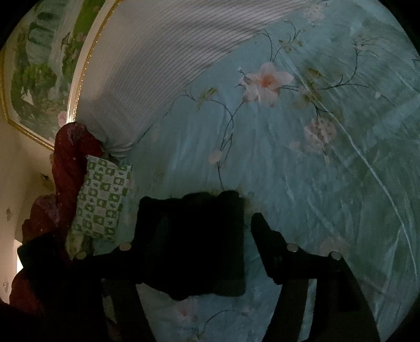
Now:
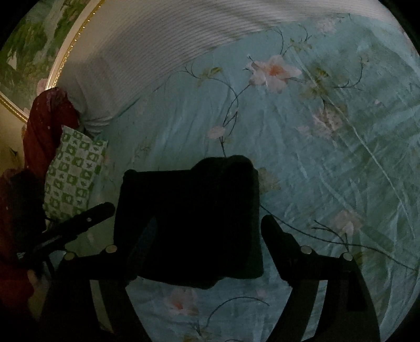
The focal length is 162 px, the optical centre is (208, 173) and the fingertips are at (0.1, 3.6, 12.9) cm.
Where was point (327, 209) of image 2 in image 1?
[312, 234]
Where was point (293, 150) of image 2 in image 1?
[282, 171]
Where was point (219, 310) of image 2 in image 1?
[213, 319]
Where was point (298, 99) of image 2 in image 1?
[290, 110]
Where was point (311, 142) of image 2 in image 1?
[302, 160]
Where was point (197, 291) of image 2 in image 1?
[198, 301]
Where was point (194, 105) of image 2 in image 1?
[196, 129]
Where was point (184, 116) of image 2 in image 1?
[189, 141]
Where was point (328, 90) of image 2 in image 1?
[321, 93]
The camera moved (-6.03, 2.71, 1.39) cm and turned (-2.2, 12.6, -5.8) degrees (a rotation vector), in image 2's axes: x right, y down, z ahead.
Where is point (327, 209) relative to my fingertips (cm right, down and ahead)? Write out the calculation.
Match in image 1: (312, 234)
Lens distortion: too large to triangulate
Estimated depth ≈ 13.8 cm
Right of the camera ≈ 13.0 cm
Down from the camera ≈ 3.9 cm
From the fingertips = (right, down, depth) − fingertips = (13.0, 3.9, 13.8) − (0.1, 3.6, 12.9) = (12.9, 0.3, 0.9) cm
Would closing now pinch that exact spot? no
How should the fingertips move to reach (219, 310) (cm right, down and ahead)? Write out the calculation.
Match in image 1: (213, 319)
Lens distortion: too large to triangulate
Estimated depth ≈ 14.1 cm
Right of the camera ≈ 1.3 cm
Down from the camera ≈ 16.2 cm
From the fingertips = (right, down, depth) − fingertips = (1.3, 16.2, 14.1) − (0.1, 3.6, 12.9) = (1.2, 12.6, 1.2) cm
Would closing now pinch that exact spot? no
